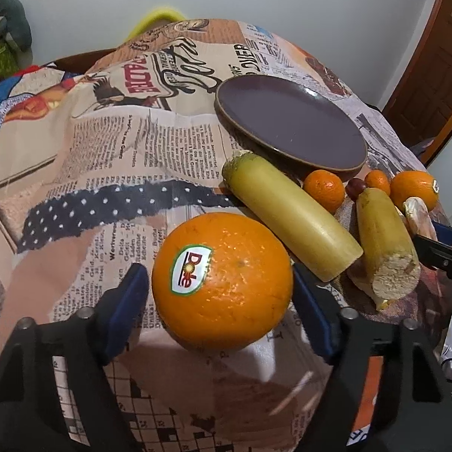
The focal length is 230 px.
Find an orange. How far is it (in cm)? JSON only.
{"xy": [222, 273], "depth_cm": 8.2}
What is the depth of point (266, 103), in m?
0.271
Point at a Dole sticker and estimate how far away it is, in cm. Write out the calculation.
Pixel: (191, 263)
Endpoints: (183, 295), (196, 245)
Apparent size = √((196 - 183)² + (295 - 245)²) = 52 px
Actual size ≈ 2.0 cm
Depth = focal length · actual size / apparent size = 230 · 2.0 / 52 = 8.8 cm
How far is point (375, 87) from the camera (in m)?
1.642
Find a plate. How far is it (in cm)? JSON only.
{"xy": [283, 115], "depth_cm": 26.7}
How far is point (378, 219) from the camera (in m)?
0.131
